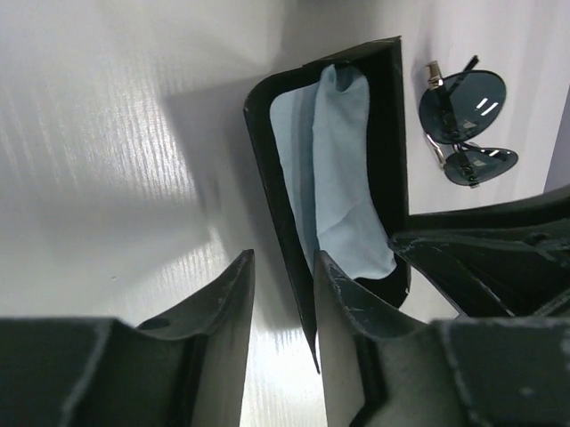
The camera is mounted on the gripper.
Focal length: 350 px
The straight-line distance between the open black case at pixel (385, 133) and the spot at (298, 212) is 6.5 cm.
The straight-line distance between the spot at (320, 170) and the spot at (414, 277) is 18.8 cm.
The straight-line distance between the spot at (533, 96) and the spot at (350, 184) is 36.8 cm.
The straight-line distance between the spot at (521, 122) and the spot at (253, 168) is 39.7 cm.
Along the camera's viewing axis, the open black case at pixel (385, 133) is 19.0 cm out.
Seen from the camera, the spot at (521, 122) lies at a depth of 41.4 cm.
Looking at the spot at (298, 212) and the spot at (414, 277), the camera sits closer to the spot at (298, 212).
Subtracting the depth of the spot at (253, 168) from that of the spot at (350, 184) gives 3.4 cm.
